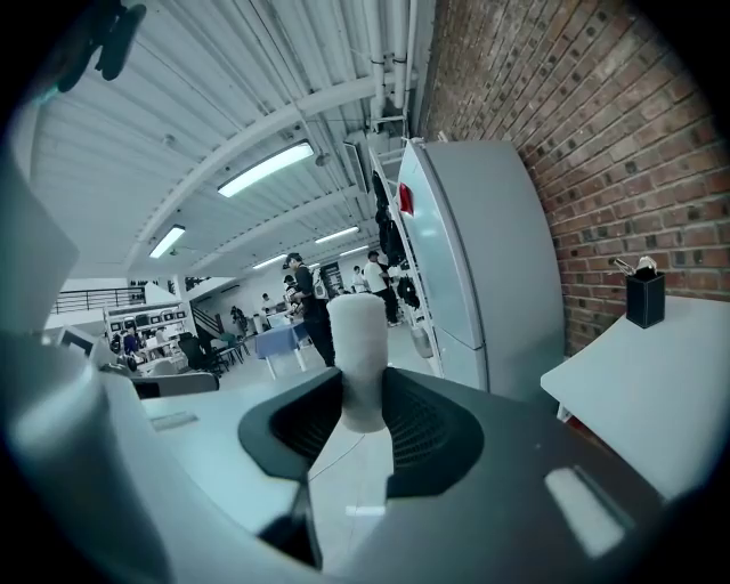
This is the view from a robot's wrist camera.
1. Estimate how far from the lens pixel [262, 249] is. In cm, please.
379.4 centimetres
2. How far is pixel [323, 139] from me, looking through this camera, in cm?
174.6 centimetres
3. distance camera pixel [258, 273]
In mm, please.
3811 millimetres
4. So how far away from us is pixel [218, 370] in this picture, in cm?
291.5 centimetres
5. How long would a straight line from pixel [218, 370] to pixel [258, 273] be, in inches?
97.1 inches
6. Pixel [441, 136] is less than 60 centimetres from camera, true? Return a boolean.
false
